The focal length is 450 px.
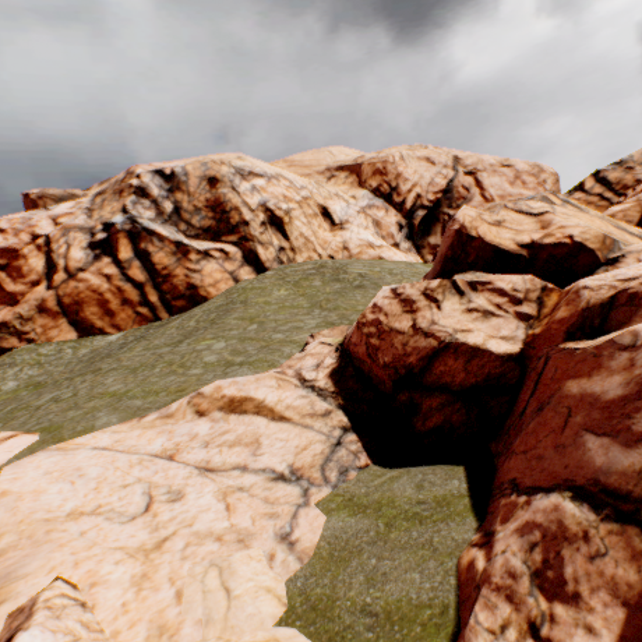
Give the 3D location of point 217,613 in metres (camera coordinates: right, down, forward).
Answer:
(-1.71, 4.84, 7.22)

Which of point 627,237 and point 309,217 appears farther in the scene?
point 309,217

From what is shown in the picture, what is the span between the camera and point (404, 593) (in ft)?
22.2

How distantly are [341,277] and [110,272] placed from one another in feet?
61.7

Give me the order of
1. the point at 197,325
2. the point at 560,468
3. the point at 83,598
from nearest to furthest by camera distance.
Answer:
the point at 560,468 < the point at 83,598 < the point at 197,325

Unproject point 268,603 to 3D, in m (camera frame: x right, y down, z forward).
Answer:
(-0.89, 4.86, 7.46)

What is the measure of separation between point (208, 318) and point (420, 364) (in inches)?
778

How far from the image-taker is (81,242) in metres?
37.7

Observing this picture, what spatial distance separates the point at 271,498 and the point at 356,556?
2.96m

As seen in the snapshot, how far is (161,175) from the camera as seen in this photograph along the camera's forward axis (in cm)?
4109

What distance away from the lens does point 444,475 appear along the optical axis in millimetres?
10132

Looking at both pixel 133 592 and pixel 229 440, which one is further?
pixel 229 440

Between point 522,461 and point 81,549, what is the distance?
26.9ft

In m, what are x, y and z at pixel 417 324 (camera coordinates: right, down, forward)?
(2.76, 0.12, 12.51)

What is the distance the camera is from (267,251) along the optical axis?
40.8 metres

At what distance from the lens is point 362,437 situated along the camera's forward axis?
12.4 m

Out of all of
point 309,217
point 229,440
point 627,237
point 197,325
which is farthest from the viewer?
point 309,217

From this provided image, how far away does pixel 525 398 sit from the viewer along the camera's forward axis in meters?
9.42

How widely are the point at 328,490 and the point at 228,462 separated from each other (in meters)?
2.74

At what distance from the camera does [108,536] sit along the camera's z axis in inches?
343

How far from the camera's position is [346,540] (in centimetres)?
878

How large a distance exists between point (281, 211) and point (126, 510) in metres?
36.8

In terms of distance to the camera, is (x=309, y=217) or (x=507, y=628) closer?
(x=507, y=628)
